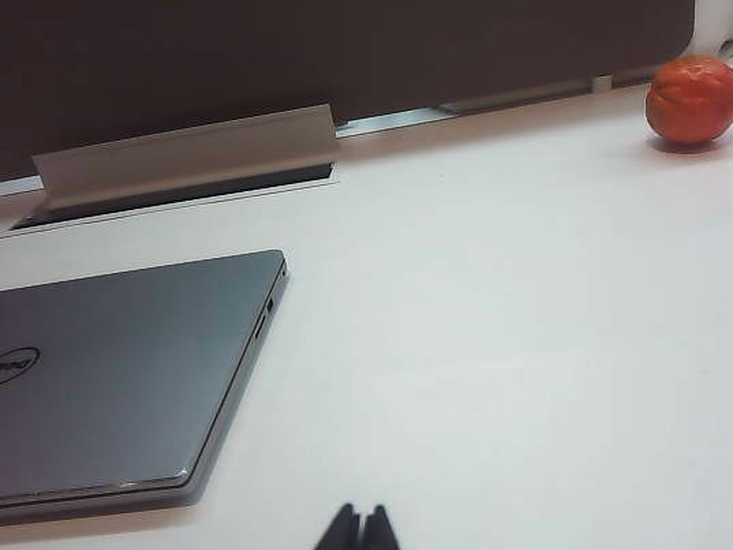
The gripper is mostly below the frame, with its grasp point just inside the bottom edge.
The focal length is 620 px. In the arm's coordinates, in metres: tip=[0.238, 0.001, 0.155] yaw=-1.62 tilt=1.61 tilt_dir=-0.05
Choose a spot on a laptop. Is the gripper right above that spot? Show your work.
Laptop: at (112, 374)
Where the gripper would land: below the picture
Error right in the picture: about -0.203 m
Error up in the picture: about 0.230 m
Picture right, in the arm's axes = (cos(yaw), sin(yaw)) = (cos(-1.62), sin(-1.62)) = (-0.049, -0.999)
Picture up, in the arm's axes = (-sin(yaw), cos(yaw)) = (0.999, -0.049)
Move = error right * picture right + error up * picture up = -0.203 * (-0.049, -0.999) + 0.230 * (0.999, -0.049) = (0.240, 0.192) m
New position = tip + move = (0.238, 0.001) + (0.240, 0.192) = (0.478, 0.193) m
Distance to move = sqrt(0.240^2 + 0.192^2) = 0.307 m
Lined up (within 0.02 m)? 0.307 >= 0.02, so no
